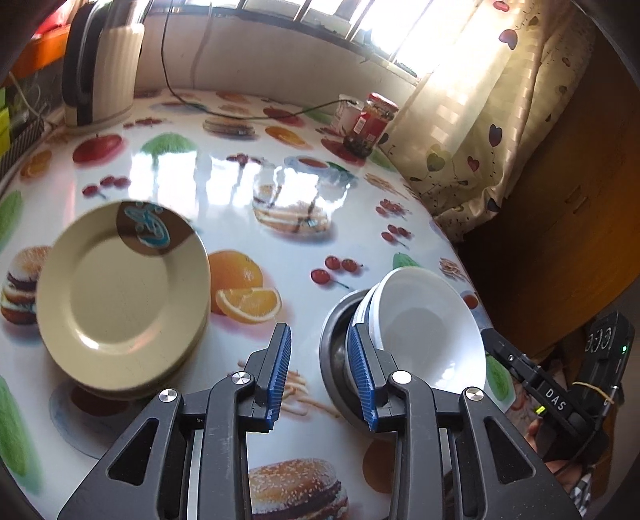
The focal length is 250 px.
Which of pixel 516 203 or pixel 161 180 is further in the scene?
pixel 516 203

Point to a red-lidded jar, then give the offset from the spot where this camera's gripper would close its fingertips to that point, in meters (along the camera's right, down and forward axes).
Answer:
(371, 119), offset (0.103, -0.320, 0.272)

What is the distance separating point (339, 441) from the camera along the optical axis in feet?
0.513

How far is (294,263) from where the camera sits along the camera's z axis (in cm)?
24.0

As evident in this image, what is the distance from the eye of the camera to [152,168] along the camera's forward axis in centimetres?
23.1

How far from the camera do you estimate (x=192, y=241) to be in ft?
0.542

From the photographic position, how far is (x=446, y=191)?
606 mm

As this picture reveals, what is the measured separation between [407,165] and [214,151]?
0.498 meters

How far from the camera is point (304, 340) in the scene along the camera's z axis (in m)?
0.198

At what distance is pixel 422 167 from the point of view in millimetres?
568

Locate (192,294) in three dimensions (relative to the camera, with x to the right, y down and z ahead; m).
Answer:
(-0.084, 0.017, 0.148)

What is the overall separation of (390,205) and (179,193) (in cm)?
32.1

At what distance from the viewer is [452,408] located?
61 mm

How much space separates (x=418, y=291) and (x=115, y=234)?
238 millimetres

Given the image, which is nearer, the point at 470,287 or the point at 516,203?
the point at 470,287

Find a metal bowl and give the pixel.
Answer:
[331, 360]

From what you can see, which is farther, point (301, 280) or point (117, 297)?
point (301, 280)

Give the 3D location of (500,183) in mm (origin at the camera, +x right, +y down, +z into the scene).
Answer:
(477, -222, 487)

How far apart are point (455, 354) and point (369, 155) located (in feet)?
1.547

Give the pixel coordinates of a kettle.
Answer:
(104,67)
